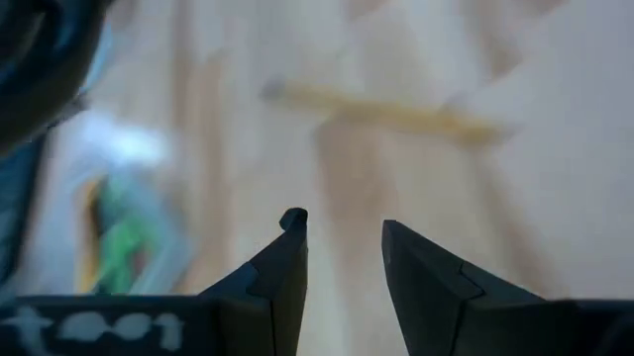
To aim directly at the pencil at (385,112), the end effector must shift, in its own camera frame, up.
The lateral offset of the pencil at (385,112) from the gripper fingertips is 3.3 centimetres right.
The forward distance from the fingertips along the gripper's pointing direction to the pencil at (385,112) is 11.6 centimetres.
